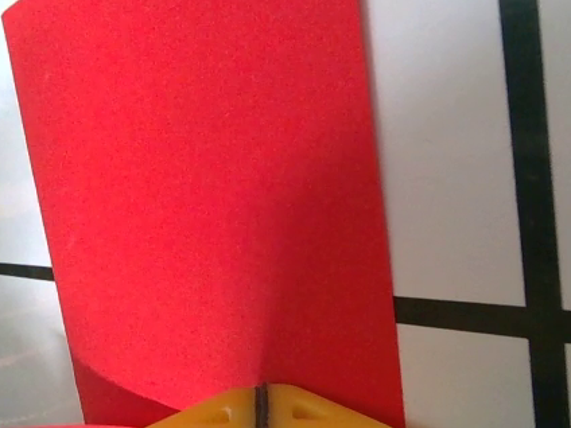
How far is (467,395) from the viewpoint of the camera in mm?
71

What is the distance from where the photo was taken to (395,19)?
0.221ft

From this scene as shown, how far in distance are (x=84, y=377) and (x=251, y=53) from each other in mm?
101

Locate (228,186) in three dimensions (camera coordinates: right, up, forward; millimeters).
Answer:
(-10, 5, 91)

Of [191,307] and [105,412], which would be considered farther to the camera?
[105,412]

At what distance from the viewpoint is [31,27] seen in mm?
120

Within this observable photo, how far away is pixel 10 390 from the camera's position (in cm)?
17.6

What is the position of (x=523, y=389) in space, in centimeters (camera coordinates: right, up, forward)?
(2.9, -2.2, 6.7)

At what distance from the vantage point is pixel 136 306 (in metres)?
0.115

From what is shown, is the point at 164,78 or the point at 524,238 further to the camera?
the point at 164,78

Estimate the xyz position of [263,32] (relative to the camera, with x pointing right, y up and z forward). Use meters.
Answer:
(-0.003, 0.027, 0.080)

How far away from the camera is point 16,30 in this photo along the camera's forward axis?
124 mm

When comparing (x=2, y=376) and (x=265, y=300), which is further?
(x=2, y=376)

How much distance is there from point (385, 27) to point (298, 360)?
53mm

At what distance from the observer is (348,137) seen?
0.245 ft

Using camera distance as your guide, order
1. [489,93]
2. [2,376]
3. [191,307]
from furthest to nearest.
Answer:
[2,376], [191,307], [489,93]

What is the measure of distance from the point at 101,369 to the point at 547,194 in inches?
4.38

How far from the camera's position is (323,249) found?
81 mm

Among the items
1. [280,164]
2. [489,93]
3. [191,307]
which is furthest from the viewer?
[191,307]

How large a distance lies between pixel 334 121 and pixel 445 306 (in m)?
0.029

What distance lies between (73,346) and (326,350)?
8.4 centimetres

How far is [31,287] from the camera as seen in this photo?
14.8 centimetres

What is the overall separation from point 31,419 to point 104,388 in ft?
0.188
